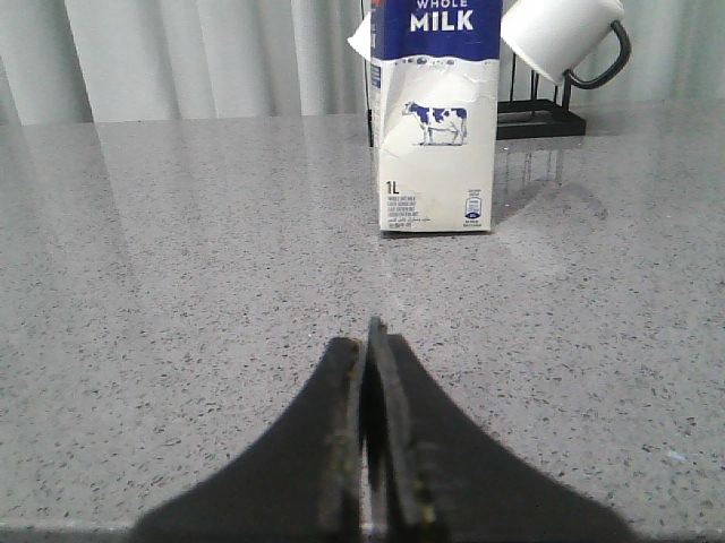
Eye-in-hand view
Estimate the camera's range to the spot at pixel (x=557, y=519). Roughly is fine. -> approx. 0.06 metres
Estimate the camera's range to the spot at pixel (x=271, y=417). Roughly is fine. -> approx. 0.22 metres
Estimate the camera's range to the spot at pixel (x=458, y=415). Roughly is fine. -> approx. 0.08 metres
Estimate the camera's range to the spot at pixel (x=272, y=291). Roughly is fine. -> approx. 0.32 metres
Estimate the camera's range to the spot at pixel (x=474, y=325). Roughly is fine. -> approx. 0.27 metres
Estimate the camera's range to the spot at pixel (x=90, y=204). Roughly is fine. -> approx. 0.47 metres
